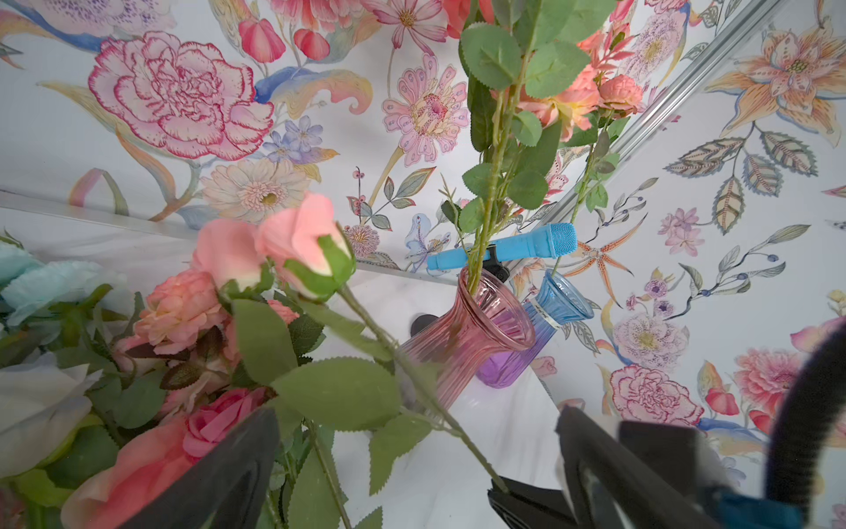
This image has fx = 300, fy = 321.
If you cut out the stem at pixel [345, 292] and the bloom at pixel [168, 85] and pasted them in a row keeping their left-to-right order, which would be leftmost, the stem at pixel [345, 292] or the bloom at pixel [168, 85]?
[A] the stem [B] the bloom
B
If I want a cropped picture showing the blue microphone at pixel [551, 241] without the stem at pixel [345, 292], should I cut from the right or left side?
[A] left [B] right
A
If the camera image is displayed rotated a half-turn, which side, right or left, would the blue microphone at pixel [551, 241] be on relative to the bloom at pixel [168, 85]?
[A] left [B] right
A
If a photographer sorted just the bloom at pixel [168, 85] and the stem at pixel [345, 292] into near and far layers, would the stem at pixel [345, 292] go in the background or the foreground?
[A] the background [B] the foreground
B
